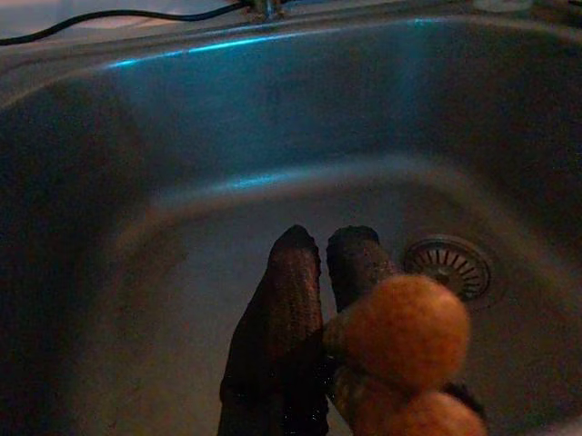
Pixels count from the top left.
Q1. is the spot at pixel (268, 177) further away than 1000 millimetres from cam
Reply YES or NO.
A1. NO

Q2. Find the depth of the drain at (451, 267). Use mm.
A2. About 369 millimetres.

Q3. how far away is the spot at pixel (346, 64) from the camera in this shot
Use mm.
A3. Approximately 368 millimetres.

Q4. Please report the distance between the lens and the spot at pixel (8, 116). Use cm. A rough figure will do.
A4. Its depth is about 27 centimetres.

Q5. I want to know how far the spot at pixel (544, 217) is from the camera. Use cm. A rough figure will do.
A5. 35 centimetres.

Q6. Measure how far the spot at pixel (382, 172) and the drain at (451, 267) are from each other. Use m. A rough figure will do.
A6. Somewhere around 0.14 metres.

